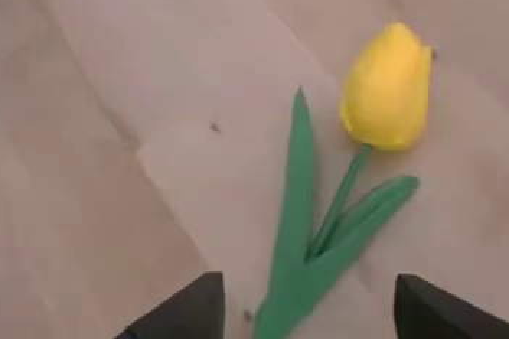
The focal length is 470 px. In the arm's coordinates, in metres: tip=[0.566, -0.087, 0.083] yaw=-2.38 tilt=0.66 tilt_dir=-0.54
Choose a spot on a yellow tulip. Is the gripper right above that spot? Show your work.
Yellow tulip: at (388, 87)
Going straight down, the gripper lands at: (337, 309)
Gap right in the picture ~ 0.024 m
Gap up in the picture ~ 0.079 m
Picture right, in the arm's axes = (cos(yaw), sin(yaw)) = (cos(-2.38), sin(-2.38)) = (-0.724, -0.690)
Picture up, in the arm's axes = (-sin(yaw), cos(yaw)) = (0.690, -0.724)
Move = gap right * picture right + gap up * picture up = 0.024 * (-0.724, -0.690) + 0.079 * (0.690, -0.724) = (0.037, -0.074) m
New position = tip + move = (0.566, -0.087) + (0.037, -0.074) = (0.603, -0.161) m
Length of the move = sqrt(0.037**2 + (-0.074)**2) = 0.083 m
Lined up (within 0.02 m)? 0.083 >= 0.02, so no
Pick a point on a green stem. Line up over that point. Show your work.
Green stem: at (289, 286)
Going straight down, the gripper lands at: (337, 309)
Gap right in the picture ~ -0.018 m
Gap up in the picture ~ 0.009 m
Picture right, in the arm's axes = (cos(yaw), sin(yaw)) = (cos(-2.38), sin(-2.38)) = (-0.724, -0.690)
Picture up, in the arm's axes = (-sin(yaw), cos(yaw)) = (0.690, -0.724)
Move = gap right * picture right + gap up * picture up = -0.018 * (-0.724, -0.690) + 0.009 * (0.690, -0.724) = (0.019, 0.006) m
New position = tip + move = (0.566, -0.087) + (0.019, 0.006) = (0.585, -0.081) m
Length of the move = sqrt(0.019**2 + 0.006**2) = 0.01992 m
Lined up before the move (within 0.02 m)? 0.01992 < 0.02, so yes
